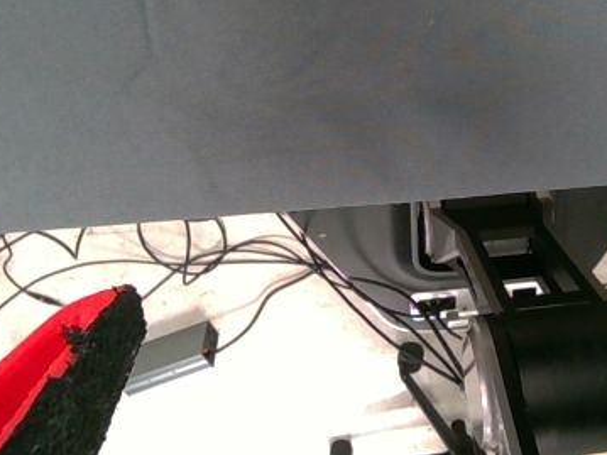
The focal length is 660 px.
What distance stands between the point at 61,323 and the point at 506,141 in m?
0.173

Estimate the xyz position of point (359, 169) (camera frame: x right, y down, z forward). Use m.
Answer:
(0.020, -0.020, 0.230)

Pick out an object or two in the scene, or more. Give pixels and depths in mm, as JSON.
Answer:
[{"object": "black stand", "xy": [584, 381], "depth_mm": 494}]

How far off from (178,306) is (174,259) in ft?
0.469

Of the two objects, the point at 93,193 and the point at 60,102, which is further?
the point at 93,193

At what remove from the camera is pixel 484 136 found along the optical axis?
221 millimetres

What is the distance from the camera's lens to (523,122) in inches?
8.57

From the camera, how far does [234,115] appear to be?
0.717 ft

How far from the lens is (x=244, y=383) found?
153.5cm

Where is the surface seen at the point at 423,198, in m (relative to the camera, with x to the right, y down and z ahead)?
(0.044, -0.011, 0.237)

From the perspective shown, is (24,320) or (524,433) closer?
(524,433)

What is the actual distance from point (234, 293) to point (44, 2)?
1.199m

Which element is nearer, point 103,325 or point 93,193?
point 103,325

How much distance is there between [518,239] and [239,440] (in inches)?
41.94

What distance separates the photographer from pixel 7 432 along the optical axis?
7.3 centimetres

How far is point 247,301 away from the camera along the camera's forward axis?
1390mm

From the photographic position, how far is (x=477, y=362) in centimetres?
52.6

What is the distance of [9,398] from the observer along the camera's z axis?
0.077m
